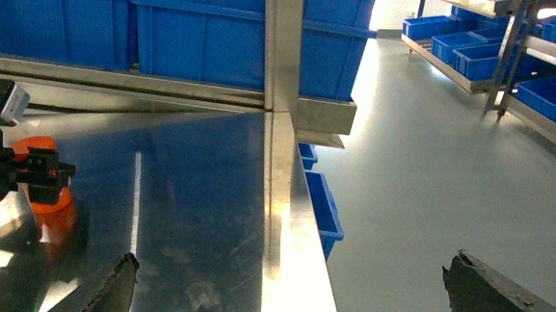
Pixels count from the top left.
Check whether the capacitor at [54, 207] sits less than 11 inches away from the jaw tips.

no

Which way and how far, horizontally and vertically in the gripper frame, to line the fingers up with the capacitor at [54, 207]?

left 10.2 inches / down 7.7 inches

